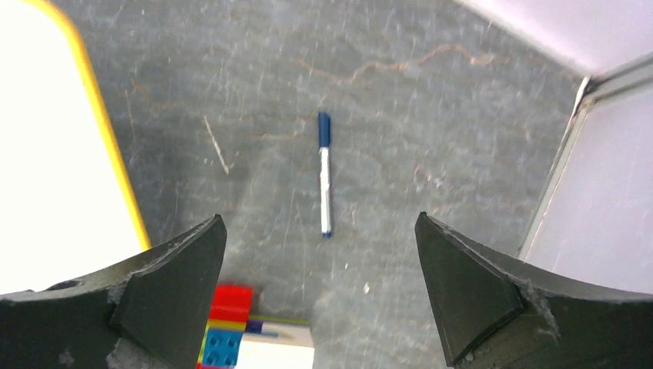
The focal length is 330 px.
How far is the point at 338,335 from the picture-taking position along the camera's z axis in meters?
0.36

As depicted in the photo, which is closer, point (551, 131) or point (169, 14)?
point (169, 14)

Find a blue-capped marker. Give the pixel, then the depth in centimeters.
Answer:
(325, 173), 37.6 centimeters

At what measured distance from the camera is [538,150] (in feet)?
1.38

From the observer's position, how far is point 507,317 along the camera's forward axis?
0.243 ft

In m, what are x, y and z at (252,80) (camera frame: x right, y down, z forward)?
(-0.083, -0.121, 0.380)

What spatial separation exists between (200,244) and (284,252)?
25.7cm

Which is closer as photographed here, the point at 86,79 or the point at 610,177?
the point at 86,79

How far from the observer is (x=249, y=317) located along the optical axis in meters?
0.35

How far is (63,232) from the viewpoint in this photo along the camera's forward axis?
0.25 m

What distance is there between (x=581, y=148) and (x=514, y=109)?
111mm

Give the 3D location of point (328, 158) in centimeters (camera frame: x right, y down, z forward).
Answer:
(0.4, -3.1, 38.2)

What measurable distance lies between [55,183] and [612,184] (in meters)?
0.53

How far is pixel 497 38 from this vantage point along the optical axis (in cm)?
42.7

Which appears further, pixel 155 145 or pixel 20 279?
pixel 155 145

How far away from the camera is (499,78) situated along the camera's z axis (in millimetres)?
422

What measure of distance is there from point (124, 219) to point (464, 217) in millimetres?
351

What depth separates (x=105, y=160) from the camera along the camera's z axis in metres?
0.22
